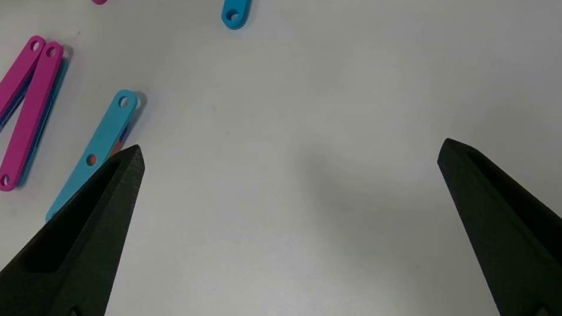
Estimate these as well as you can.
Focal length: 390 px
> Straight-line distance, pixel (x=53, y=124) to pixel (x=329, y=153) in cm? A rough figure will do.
23
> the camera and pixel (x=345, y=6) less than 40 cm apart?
yes
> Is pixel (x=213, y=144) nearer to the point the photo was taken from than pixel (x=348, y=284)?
no
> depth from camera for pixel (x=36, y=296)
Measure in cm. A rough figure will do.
7
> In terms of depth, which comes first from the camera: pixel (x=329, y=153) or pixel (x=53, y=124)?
pixel (x=329, y=153)
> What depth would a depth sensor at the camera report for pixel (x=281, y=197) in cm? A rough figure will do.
25
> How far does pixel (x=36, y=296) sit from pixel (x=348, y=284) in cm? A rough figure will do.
19
